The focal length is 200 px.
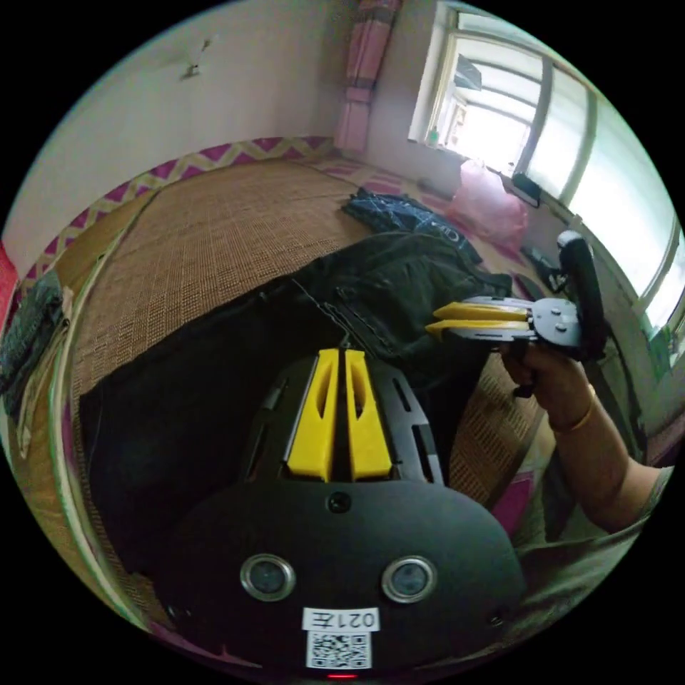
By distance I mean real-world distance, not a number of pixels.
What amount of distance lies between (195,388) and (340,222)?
0.56m

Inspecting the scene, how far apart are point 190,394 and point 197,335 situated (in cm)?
9.3

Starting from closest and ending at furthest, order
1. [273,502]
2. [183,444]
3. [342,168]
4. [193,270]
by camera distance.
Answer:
[273,502], [183,444], [193,270], [342,168]

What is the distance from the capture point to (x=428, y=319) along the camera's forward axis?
31.1cm

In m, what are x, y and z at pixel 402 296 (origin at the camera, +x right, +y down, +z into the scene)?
(0.096, -0.089, 0.323)

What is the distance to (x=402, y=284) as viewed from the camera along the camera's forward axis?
0.34 m

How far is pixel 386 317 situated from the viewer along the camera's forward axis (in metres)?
0.31

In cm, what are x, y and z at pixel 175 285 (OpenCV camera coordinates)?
(-35.3, -13.4, 32.3)

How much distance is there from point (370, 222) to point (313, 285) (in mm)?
357

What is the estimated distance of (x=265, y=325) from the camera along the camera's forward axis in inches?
10.68

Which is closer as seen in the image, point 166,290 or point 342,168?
point 166,290

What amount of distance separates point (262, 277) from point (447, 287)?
1.189ft

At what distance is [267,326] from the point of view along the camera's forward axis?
0.27m

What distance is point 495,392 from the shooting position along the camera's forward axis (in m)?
0.29

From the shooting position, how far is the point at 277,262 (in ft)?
1.27

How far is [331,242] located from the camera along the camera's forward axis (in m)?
0.46

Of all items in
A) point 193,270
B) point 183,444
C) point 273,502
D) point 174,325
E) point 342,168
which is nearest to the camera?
point 273,502

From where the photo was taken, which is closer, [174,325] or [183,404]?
[183,404]

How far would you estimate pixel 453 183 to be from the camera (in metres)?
0.98

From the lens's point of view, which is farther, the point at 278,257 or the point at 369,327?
the point at 278,257

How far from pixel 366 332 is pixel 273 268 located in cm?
24.0

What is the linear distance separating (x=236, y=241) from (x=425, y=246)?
46.0cm

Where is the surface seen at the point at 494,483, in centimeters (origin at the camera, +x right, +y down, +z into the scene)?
(21.8, 19.4, 20.7)
